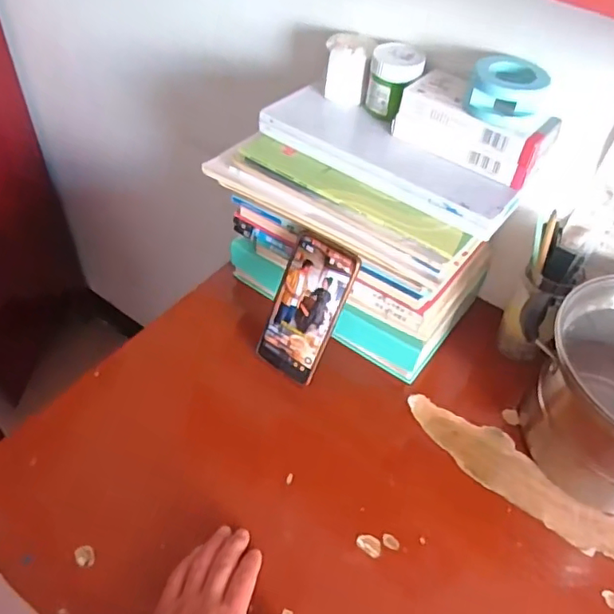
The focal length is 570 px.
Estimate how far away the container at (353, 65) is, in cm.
64.2
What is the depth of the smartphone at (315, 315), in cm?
62.7
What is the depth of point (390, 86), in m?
0.59
